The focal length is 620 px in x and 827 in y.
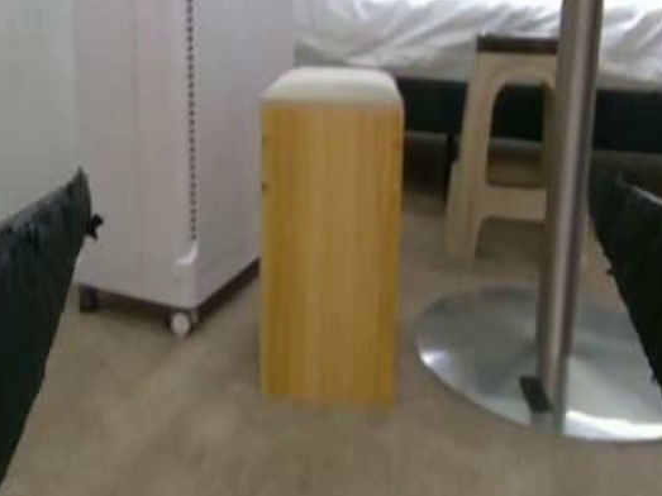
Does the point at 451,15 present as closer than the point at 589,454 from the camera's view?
No

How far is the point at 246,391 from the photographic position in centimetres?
104.3

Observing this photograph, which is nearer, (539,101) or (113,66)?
(113,66)

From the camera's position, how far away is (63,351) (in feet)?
3.688

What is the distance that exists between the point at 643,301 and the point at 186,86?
40.92 inches

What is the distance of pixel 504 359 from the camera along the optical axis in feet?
3.736

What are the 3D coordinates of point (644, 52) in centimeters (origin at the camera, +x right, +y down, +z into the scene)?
(94.7, -44.7, 187.9)

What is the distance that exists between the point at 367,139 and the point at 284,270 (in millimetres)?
206

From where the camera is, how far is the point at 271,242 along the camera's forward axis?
3.198 ft

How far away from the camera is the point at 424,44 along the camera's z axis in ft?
6.625

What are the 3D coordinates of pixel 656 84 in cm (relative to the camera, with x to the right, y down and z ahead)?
(99.0, -37.8, 190.2)

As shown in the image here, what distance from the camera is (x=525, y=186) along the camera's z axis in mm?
1611

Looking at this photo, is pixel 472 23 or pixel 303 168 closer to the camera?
pixel 303 168

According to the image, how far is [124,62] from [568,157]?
798 millimetres

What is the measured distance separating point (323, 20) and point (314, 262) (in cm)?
127.7

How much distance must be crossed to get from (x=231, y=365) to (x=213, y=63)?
1.397 feet

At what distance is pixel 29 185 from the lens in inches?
57.76

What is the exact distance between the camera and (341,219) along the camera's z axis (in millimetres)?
953

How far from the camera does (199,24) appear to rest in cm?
108.6

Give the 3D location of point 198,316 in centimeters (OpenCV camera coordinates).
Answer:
(-27.1, 10.3, 122.7)

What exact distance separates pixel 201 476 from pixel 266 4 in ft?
2.595
